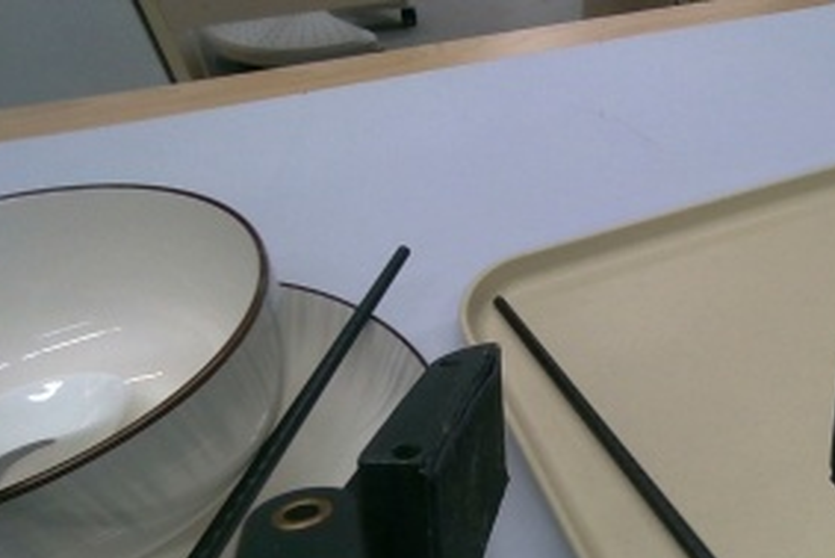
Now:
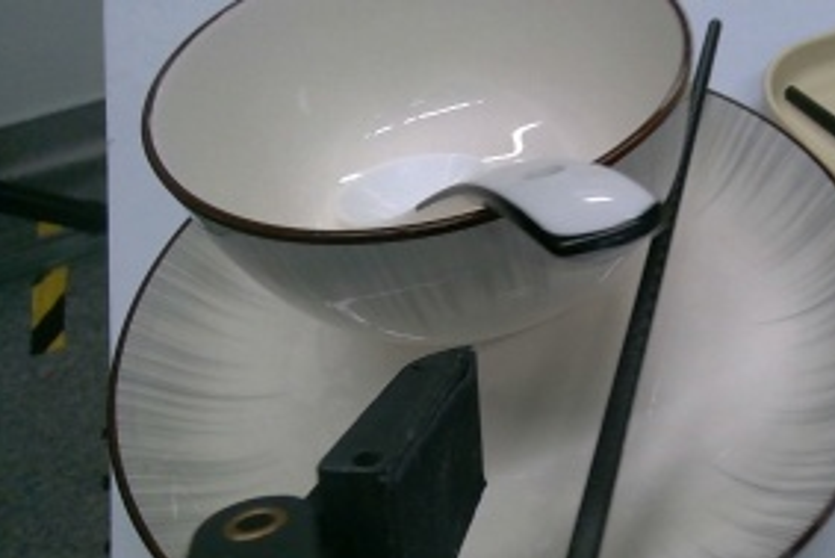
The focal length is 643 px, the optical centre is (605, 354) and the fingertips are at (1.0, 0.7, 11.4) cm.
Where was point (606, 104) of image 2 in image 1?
[217, 317]
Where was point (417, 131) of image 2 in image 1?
[43, 362]
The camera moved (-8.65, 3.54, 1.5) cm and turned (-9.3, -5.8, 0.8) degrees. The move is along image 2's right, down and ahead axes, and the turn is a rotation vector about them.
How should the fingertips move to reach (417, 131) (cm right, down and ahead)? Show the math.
Same point in image 1: (43, 362)
Lens distortion: small
Corrected for the turn = (43, 362) rotated by (9.3, 5.8, -0.8) degrees = (144, 267)
Shift in x = 144 - 417 = -273 px
Pixels from centre = 144 - 605 = -461 px
Depth = (focal length * move right - pixels from centre * move ahead) / shift = (643 * (-8.65) - (-461) * 1.5) / (-273) = (-5561.95 - (-691.5)) / (-273) = -4870.45 / (-273) = 17.8 cm
Right of the camera = (x - centre x) * depth / focal length = (417 - 605) * 17.8 / 643 = -5.2 cm
Down from the camera = (y - centre y) * depth / focal length = (131 - 354) * 17.8 / 643 = -6.2 cm
Offset = (right, down, depth) - fingertips = (-5.2, -6.2, 17.8) - (1.0, 0.7, 11.4) = (-6.2, -6.9, 6.4) cm
Would closing now pinch that exact spot? no
